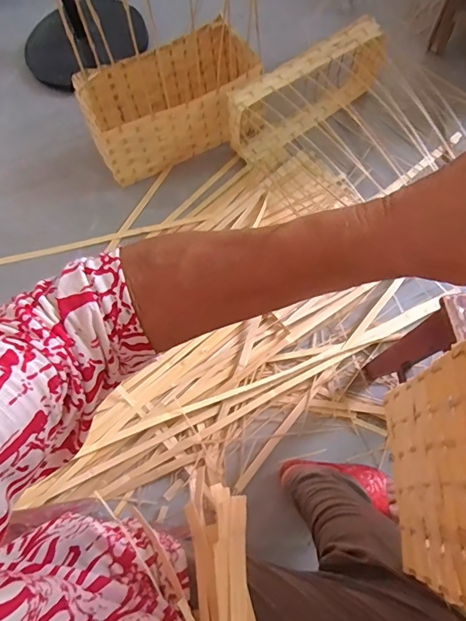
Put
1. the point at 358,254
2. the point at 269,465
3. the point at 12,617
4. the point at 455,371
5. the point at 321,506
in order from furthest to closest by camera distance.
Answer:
the point at 269,465 > the point at 321,506 > the point at 455,371 > the point at 12,617 > the point at 358,254

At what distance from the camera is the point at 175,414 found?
0.825 metres

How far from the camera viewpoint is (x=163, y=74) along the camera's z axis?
3.495ft

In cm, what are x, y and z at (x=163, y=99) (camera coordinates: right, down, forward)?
(-19.3, -59.1, 113.6)

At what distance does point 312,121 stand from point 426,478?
0.999 meters

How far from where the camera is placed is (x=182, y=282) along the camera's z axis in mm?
234

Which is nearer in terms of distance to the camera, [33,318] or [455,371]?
[33,318]

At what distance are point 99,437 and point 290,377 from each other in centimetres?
40.4

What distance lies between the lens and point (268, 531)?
786 mm

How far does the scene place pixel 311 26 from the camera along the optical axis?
1.328 meters

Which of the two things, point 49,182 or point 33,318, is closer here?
point 33,318

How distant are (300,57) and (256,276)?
96.6cm

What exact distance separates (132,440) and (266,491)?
0.286m

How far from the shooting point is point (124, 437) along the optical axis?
0.814 m

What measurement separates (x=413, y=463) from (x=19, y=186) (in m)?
1.200

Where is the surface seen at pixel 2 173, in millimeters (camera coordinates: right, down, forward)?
(-647, -386, 1142)

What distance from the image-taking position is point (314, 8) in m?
1.302

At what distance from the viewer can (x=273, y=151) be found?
1108 mm

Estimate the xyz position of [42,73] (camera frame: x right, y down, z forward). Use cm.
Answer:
(-62.0, -76.9, 132.0)

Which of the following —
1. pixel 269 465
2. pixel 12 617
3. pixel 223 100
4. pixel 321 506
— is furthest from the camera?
pixel 223 100

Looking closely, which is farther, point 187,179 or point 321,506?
point 187,179

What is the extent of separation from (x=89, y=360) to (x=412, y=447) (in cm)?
31.1

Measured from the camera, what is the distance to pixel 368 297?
0.915 m
